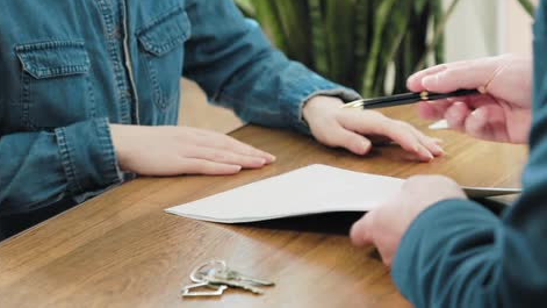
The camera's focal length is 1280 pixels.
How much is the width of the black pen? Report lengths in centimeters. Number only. 1.1
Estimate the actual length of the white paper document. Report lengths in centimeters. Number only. 32.7
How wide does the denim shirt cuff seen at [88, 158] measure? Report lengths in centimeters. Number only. 5.4
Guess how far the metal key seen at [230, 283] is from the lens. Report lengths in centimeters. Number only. 103.7
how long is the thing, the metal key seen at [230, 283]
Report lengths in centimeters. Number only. 4.9
